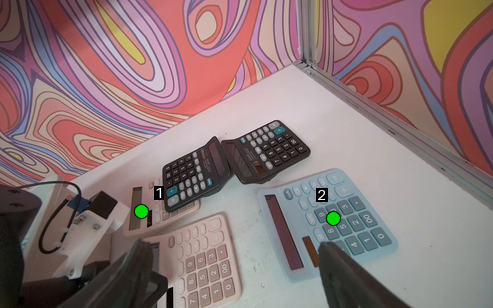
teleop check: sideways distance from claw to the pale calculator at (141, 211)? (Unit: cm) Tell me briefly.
It's 20.6cm left.
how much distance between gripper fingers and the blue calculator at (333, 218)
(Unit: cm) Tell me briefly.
It's 20.0cm.
